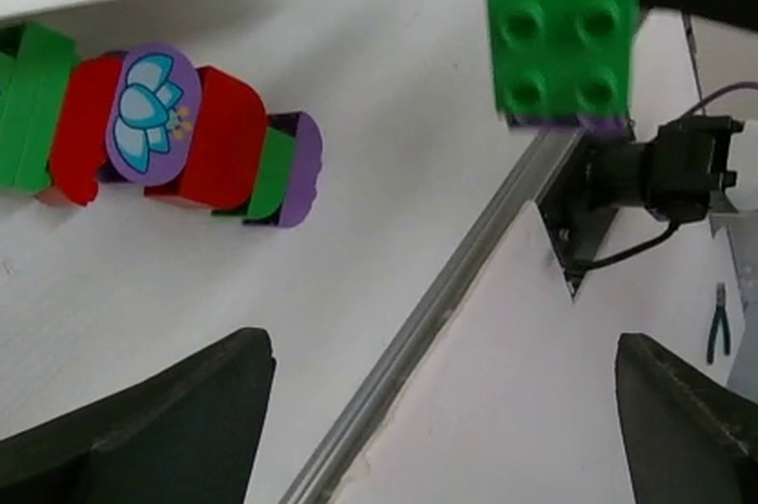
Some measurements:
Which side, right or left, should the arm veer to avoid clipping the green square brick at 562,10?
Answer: left
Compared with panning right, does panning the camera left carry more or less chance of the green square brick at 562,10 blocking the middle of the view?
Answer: less
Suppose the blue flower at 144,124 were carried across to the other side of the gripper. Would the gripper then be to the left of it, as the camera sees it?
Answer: yes
